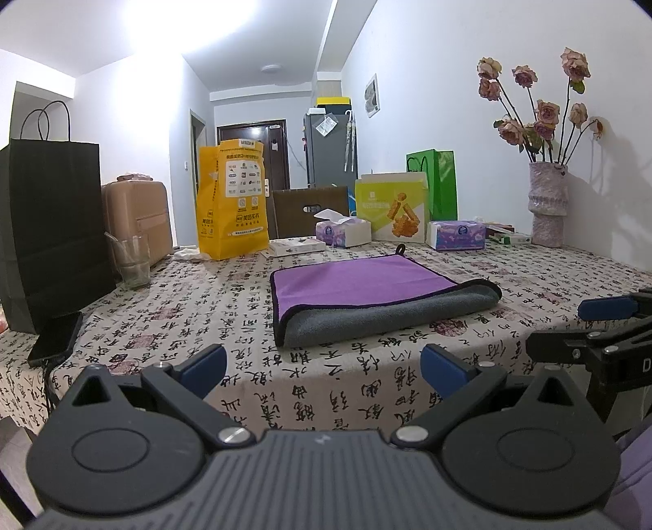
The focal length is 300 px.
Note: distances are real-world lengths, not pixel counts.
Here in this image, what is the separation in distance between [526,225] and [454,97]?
75.4cm

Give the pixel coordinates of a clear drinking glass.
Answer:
(132, 261)

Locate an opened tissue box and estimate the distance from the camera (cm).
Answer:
(344, 230), 78.4 cm

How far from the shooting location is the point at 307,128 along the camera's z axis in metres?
3.231

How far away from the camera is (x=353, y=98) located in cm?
307.8

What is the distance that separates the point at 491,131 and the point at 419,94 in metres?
0.740

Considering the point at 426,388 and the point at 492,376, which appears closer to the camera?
the point at 492,376

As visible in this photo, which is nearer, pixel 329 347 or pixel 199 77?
pixel 329 347

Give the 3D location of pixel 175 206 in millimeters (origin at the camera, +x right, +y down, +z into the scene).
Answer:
(-1541, -677, 2836)

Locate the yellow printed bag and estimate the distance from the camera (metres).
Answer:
[232,204], 0.730 metres

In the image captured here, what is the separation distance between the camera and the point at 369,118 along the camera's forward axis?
8.635 ft

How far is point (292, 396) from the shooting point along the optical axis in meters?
0.260

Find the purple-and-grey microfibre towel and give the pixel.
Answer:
[366,294]

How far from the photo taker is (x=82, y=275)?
446mm

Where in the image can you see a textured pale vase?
(548, 204)

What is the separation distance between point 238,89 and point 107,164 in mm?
2670

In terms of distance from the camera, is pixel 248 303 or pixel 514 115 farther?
pixel 514 115

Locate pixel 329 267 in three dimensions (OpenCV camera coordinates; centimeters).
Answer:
(0.9, -0.9, 59.8)

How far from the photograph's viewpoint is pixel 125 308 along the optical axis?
44.0cm

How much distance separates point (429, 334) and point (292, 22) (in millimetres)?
3377

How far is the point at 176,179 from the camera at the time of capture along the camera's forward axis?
2.845 metres

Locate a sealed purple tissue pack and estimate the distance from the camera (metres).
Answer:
[458,235], 0.684 metres

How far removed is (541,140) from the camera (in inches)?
24.01
